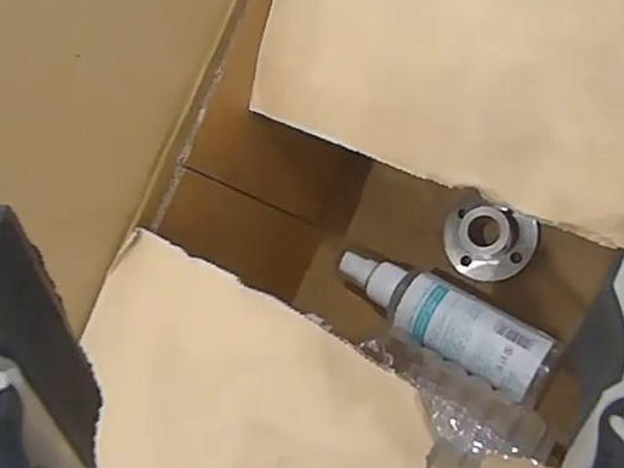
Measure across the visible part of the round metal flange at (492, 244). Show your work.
Physical size ≈ 5.5 cm
Edge pixels: (443, 228), (532, 258)
Apparent size = sqrt((532 - 443)^2 + (258 - 228)^2) = 94 px
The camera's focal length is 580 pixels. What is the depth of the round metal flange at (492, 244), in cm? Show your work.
Distance = focal length * physical size / apparent size = 580 * 5.5 / 94 = 33.9 cm
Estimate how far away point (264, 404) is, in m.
0.223
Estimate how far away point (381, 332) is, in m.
0.358
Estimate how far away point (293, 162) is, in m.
0.348
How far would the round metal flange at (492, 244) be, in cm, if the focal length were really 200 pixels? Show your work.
Distance = focal length * physical size / apparent size = 200 * 5.5 / 94 = 11.7 cm
